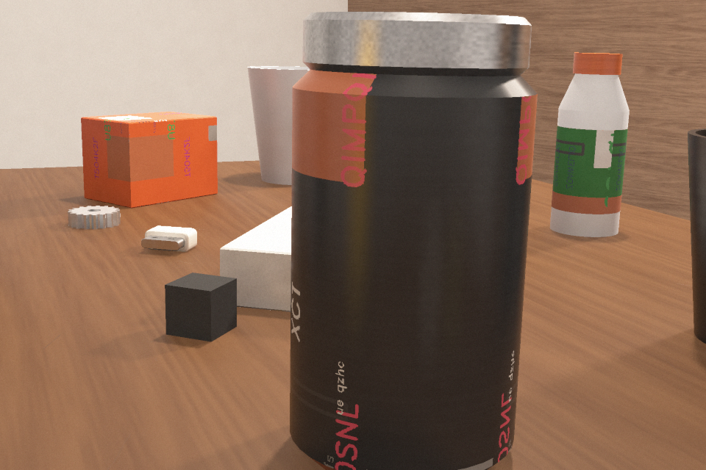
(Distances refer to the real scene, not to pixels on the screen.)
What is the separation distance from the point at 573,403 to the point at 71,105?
3905mm

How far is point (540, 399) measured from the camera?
307 millimetres

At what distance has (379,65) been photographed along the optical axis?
8.48 inches

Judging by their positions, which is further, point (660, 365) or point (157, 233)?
point (157, 233)

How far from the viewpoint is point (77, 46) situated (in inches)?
153.25

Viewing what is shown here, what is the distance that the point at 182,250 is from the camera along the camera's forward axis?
50.2cm

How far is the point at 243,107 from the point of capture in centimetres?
460.6

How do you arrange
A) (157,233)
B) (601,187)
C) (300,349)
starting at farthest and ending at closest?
(601,187) → (157,233) → (300,349)

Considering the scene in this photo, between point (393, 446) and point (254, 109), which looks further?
point (254, 109)

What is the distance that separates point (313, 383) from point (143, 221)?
367 millimetres

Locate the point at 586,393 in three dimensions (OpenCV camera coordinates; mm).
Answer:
(83, 56, 313)

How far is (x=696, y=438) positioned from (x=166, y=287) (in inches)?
8.12

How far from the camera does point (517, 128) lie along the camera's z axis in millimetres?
226

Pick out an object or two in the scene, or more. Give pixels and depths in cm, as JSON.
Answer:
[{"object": "jar", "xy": [409, 238], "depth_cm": 22.0}, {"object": "cube", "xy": [201, 306], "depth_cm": 35.4}]

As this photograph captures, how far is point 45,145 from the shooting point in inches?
152.09

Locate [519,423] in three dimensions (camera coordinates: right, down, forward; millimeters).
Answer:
(54, 62, 287)

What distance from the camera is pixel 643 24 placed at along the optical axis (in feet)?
12.460

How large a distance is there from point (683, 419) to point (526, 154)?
0.121 meters
